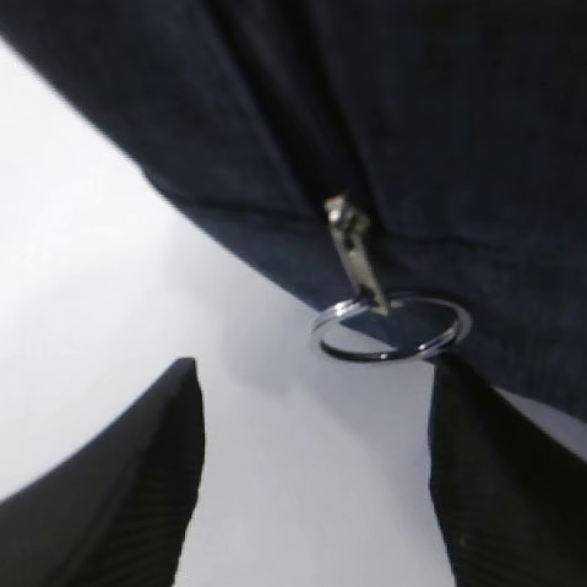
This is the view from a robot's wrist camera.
Looking at the image, how far left or right of the fingertips is the zipper slider located at (348, 222)?
0.5 centimeters right.
To point directly at the zipper slider located at (348, 222), which way does the arm need to shift in the wrist camera view, upward or downward?
Up.
